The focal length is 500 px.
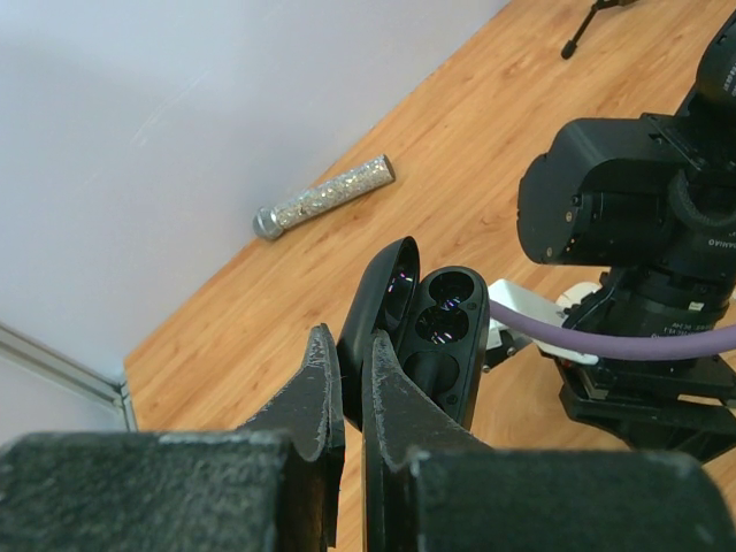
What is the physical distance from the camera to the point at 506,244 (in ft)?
1.791

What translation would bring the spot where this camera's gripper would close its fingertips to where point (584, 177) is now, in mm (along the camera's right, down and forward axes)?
(97, -61, 66)

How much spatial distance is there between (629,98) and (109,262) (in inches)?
28.39

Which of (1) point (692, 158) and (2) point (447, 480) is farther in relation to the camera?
(1) point (692, 158)

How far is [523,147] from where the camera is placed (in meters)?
0.622

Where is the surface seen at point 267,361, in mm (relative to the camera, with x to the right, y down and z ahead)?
(-127, 108, 624)

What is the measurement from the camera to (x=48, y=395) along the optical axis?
0.680 metres

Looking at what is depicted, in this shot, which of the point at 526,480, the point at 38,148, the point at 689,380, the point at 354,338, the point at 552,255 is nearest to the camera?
the point at 526,480

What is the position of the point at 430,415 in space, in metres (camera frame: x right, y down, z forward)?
(0.010, 0.024, 0.084)

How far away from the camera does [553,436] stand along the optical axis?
0.403 meters

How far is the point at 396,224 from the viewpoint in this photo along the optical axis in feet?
2.154

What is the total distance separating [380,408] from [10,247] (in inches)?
29.00

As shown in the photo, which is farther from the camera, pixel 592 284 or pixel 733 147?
pixel 592 284

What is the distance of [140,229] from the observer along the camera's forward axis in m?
0.720

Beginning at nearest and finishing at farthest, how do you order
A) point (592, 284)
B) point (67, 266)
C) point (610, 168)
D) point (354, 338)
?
point (354, 338)
point (610, 168)
point (592, 284)
point (67, 266)

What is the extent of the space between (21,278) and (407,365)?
2.342ft

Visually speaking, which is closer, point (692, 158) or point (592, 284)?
point (692, 158)

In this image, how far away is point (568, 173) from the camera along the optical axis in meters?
0.225

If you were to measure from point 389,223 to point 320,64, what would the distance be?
0.277 metres

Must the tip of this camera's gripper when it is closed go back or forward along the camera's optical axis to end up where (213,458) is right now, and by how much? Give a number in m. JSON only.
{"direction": "back", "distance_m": 0.116}

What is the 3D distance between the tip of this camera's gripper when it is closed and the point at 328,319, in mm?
469

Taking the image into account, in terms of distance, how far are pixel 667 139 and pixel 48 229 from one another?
0.712m

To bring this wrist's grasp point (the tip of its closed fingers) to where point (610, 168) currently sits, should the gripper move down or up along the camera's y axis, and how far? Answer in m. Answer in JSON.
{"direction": "up", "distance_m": 0.065}

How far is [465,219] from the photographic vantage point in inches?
23.61

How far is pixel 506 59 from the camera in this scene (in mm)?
754

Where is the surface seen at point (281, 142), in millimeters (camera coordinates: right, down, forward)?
(-135, -207, 766)

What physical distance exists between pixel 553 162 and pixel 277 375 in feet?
1.482
